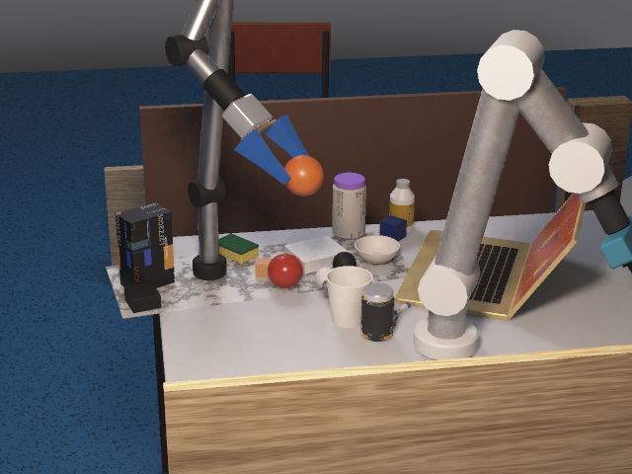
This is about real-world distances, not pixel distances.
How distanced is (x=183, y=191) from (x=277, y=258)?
0.657 meters

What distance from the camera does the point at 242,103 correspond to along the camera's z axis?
201.2 cm

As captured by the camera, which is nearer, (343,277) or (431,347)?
(431,347)

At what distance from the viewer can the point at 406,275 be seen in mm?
2390

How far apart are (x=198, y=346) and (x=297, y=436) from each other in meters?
0.711

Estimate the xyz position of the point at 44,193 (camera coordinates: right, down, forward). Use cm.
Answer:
(-122.1, -19.8, 510.0)

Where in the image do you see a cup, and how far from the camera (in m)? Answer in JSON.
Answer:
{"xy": [347, 294], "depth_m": 2.163}

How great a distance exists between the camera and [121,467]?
3295 mm

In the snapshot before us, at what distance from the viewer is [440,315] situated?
82.12 inches

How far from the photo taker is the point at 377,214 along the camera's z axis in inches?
119.33

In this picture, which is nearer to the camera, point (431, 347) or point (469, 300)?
point (431, 347)

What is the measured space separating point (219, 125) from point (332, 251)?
403 millimetres

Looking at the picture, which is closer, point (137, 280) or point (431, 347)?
point (431, 347)

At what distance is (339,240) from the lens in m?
2.562

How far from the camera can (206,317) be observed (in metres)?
2.241

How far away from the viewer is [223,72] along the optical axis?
202.8cm

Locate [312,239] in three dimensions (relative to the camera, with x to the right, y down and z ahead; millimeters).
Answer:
(-8, 5, 2500)

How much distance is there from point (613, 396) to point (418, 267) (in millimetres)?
932
